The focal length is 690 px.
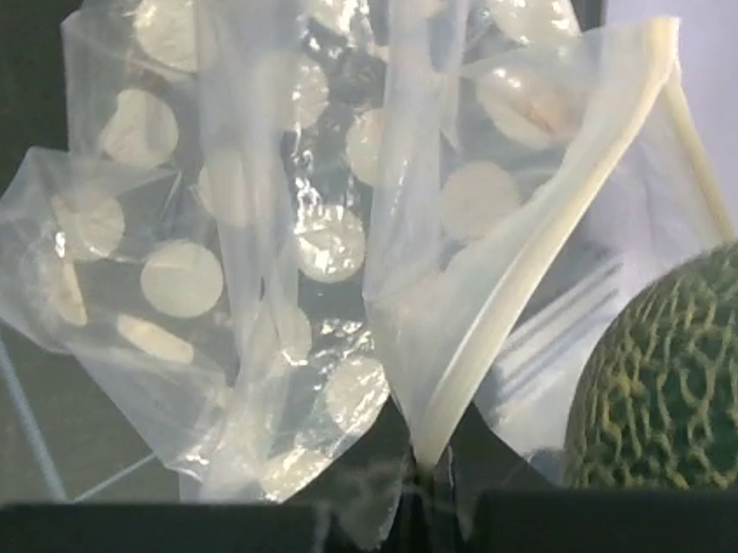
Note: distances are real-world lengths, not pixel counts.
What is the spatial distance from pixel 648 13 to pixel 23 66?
1.490 ft

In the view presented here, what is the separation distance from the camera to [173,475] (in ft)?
1.131

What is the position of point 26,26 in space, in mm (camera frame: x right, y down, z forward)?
(-114, -84, 245)

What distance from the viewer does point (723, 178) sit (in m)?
0.538

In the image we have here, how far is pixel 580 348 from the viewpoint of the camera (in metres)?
0.653

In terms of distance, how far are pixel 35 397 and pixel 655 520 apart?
29.5 centimetres

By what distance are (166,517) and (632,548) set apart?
0.89 inches

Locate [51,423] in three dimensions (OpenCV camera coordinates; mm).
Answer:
(-130, 61, 293)

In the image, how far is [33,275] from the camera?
0.844ft

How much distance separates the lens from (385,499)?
7.7 cm

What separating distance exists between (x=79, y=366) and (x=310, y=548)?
0.941 feet

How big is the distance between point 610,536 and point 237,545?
1.8cm

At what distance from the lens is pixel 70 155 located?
259 millimetres

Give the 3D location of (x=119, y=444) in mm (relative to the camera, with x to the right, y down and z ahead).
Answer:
(-112, 76, 319)

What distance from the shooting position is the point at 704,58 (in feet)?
1.676

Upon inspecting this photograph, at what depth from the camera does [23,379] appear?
0.917 feet

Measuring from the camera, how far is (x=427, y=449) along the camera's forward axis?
0.313 ft
